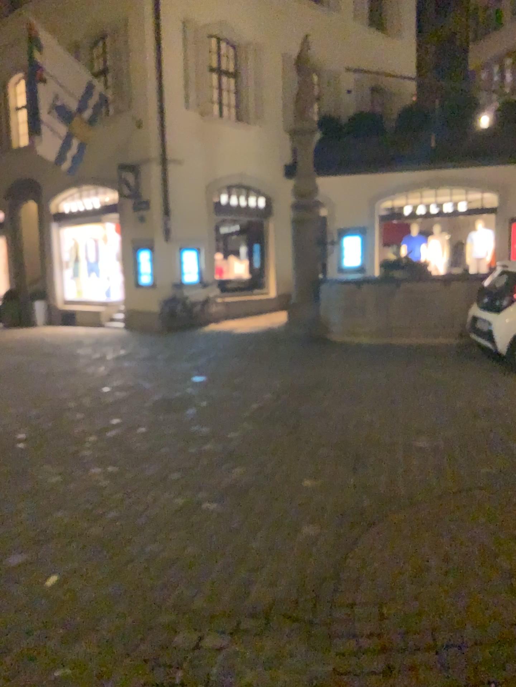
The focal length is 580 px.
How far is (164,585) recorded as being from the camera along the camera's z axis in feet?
9.07

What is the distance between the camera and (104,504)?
3.66 meters

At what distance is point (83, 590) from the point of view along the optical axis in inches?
108

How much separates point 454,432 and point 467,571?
2.26 meters

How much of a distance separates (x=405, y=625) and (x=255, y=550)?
904 millimetres

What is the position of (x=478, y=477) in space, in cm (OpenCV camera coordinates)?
(150, 96, 393)

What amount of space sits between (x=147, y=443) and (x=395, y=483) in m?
2.05

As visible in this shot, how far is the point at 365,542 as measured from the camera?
10.2 ft

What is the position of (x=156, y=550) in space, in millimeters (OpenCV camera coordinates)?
(-536, 1138, 3084)

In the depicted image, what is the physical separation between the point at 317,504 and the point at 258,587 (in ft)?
3.16

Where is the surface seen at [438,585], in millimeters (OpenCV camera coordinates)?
(838, 1154, 2688)

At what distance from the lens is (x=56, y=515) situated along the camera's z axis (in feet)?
11.6

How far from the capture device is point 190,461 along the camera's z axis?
4387 millimetres

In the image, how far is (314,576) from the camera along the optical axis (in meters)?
2.81

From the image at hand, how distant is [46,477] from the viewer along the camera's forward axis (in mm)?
4152

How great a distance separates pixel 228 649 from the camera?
2.32 meters
